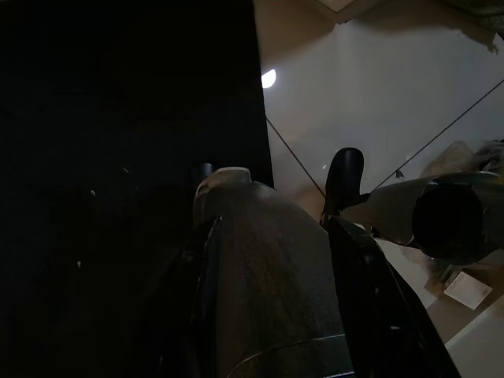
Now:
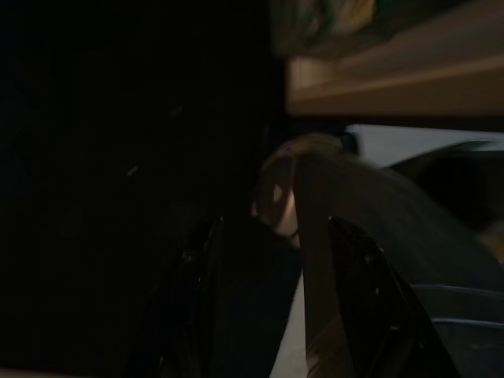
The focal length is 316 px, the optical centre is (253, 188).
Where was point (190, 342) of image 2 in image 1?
on the gripper
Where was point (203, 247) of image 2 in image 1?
on the gripper
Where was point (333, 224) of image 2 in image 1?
on the gripper
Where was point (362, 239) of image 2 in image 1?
on the gripper
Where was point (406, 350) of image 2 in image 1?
on the gripper
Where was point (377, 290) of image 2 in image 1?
on the gripper
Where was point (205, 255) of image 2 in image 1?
on the gripper
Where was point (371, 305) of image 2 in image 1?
on the gripper
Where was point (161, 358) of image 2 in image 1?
on the gripper
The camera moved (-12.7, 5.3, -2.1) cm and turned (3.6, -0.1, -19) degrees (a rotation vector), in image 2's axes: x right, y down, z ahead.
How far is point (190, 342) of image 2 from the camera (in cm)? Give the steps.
Same point in image 1: it moves with the camera, so can't triangulate
Estimated depth ≈ 6.9 cm
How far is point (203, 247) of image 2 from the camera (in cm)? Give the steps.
Same point in image 1: it moves with the camera, so can't triangulate
Estimated depth ≈ 8.9 cm
